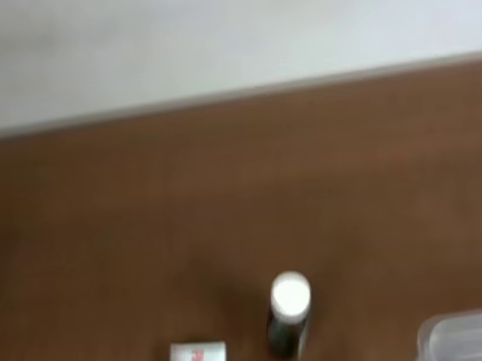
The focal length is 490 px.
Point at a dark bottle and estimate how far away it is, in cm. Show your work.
Location: (289, 285)
Edges: (270, 312), (307, 317)
Apparent size = √((307 − 270)² + (317 − 312)²) = 37 px
Physical size ≈ 2.9 cm
Distance = focal length × physical size ÷ apparent size = 490 × 2.9 ÷ 37 = 38.4 cm
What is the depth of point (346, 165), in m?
0.57
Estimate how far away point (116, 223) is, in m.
0.57
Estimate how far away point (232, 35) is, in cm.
57.3
